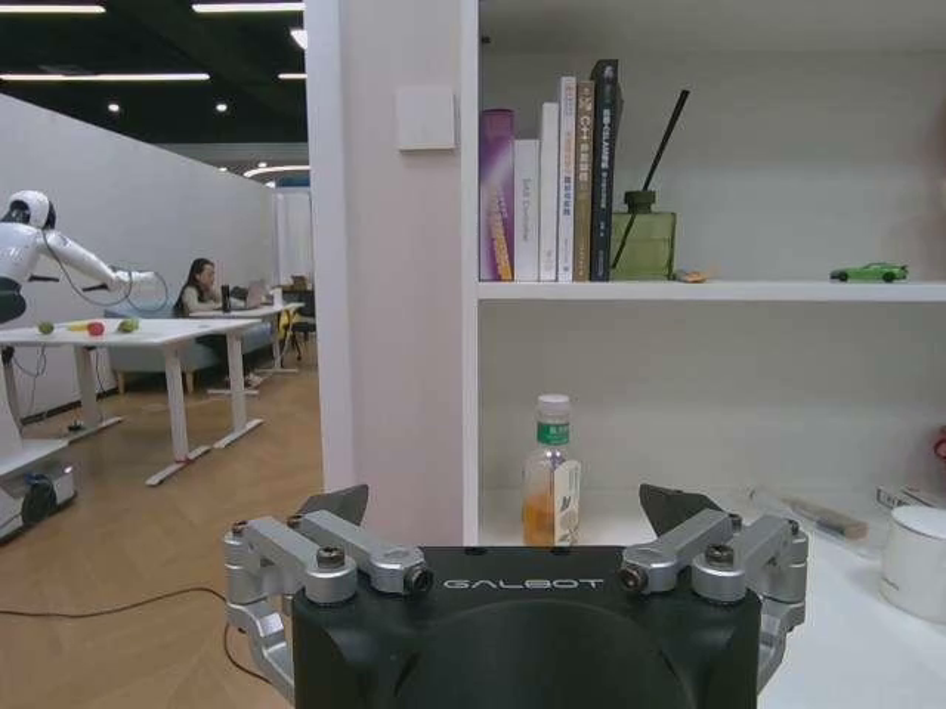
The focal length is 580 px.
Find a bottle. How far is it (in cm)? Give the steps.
Location: (550, 473)
Endpoints: (523, 469), (580, 471)
Size in the image = sqrt((580 - 523)^2 + (471 - 469)^2) = 57 px
Physical size ≈ 7.0 cm
Depth = focal length * physical size / size in the image = 580 * 7.0 / 57 = 71.2 cm
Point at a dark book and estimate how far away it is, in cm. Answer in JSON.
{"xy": [606, 70], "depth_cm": 66.9}
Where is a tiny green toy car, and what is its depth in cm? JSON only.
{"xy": [884, 272], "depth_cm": 71.8}
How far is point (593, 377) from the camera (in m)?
0.93
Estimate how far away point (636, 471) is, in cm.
95.2
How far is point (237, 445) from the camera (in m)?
3.50
